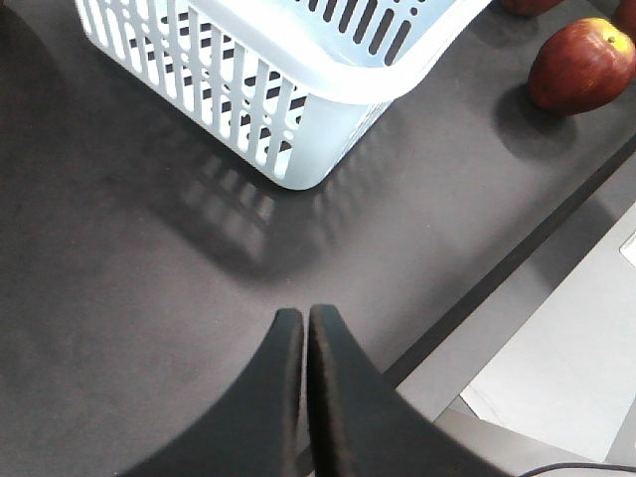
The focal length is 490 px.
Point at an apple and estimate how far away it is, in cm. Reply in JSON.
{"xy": [586, 65], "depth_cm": 38.6}
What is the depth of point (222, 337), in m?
0.30
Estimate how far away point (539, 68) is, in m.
0.42
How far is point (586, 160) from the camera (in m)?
0.43
